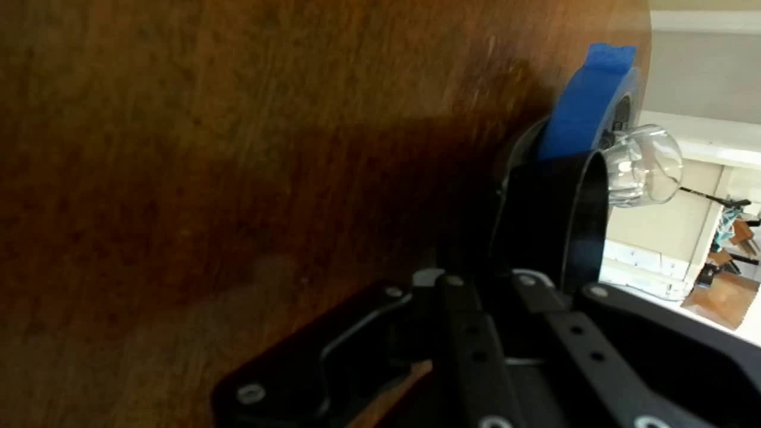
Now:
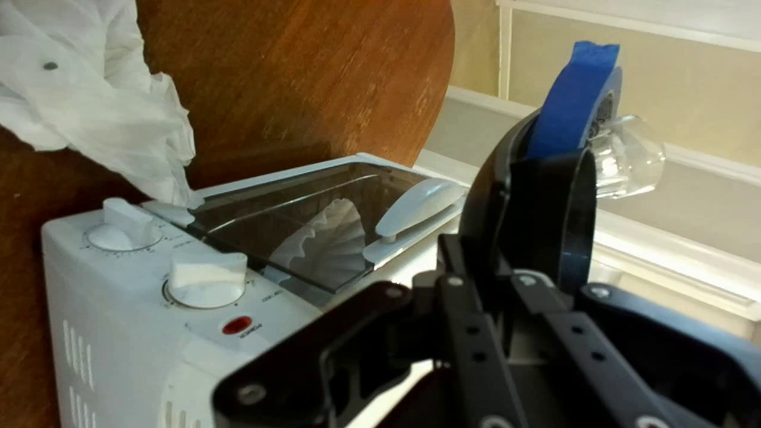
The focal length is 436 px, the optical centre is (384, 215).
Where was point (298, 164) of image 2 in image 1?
hidden
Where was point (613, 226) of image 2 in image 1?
out of view
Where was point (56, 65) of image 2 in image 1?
out of view
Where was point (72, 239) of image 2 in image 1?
out of view
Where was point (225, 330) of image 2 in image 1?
out of view
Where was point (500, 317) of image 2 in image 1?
on the gripper
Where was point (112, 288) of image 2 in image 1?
out of view
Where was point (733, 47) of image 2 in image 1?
out of view
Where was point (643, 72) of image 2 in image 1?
out of view
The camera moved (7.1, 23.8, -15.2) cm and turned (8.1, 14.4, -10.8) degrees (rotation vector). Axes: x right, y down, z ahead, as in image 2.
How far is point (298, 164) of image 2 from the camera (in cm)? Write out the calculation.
Match in image 1: hidden, so can't triangulate
Depth by eye ≈ 49.9 cm
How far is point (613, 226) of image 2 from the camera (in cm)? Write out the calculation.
Match in image 1: out of view, so can't triangulate
Depth by eye ≈ 212.9 cm
